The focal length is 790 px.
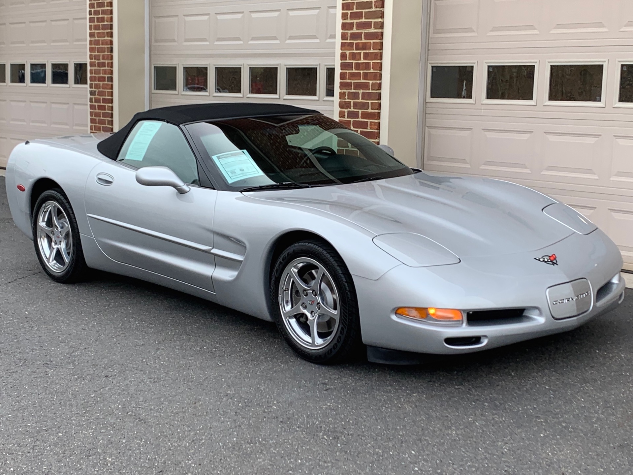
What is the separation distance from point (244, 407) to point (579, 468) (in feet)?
4.77

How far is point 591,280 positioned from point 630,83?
3057mm

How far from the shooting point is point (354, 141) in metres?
5.37

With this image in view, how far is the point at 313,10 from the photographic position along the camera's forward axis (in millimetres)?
8492

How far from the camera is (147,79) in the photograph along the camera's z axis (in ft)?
33.7

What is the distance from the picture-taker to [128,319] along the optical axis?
195 inches

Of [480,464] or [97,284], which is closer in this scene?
[480,464]

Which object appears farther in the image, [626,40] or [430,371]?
[626,40]

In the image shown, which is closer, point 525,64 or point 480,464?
point 480,464

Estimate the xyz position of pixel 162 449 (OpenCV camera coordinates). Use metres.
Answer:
(-0.62, 0.85, 3.16)

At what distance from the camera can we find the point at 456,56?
7.48 metres

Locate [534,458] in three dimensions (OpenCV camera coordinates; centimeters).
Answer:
(85, 87, 309)

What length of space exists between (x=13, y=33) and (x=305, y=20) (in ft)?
19.3

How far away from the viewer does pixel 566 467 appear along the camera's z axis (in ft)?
9.87

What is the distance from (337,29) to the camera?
7.91 metres

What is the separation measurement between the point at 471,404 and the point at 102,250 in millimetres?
2867

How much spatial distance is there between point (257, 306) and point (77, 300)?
1643mm

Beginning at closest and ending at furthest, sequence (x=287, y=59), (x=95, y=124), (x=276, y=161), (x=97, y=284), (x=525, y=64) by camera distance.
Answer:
(x=276, y=161) → (x=97, y=284) → (x=525, y=64) → (x=287, y=59) → (x=95, y=124)

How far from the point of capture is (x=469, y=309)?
3.61 m

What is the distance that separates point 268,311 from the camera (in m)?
4.36

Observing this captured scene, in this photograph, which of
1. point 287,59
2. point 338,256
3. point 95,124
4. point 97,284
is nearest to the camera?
point 338,256

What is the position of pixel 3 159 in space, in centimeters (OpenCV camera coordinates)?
(-500, -124, 1259)

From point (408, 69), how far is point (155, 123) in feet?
10.4
